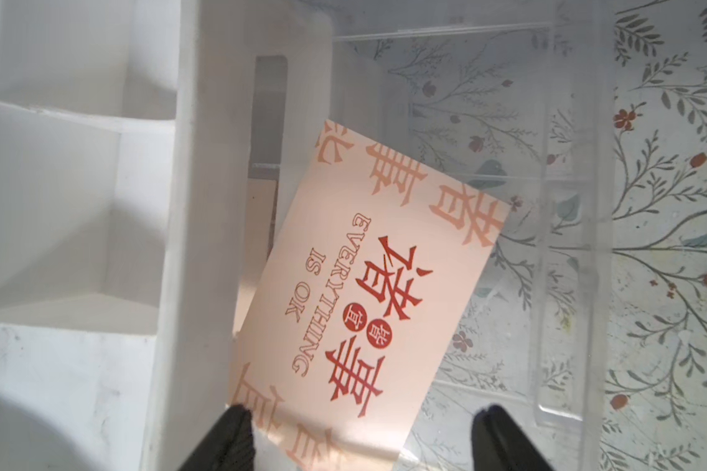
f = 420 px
how much do we shift the wrist sideways to center the fingers on the pale peach postcard at (385, 240)
Report lengths in cm. Answer in a sentence.
The horizontal offset in the image from the tool tip to the pale peach postcard at (385, 240) is 0.5 centimetres right.
depth from camera for the pale peach postcard at (385, 240)
Report lengths in cm. Answer in a sentence.
From the viewpoint of this photo, the pale peach postcard at (385, 240) is 18.0 centimetres away.
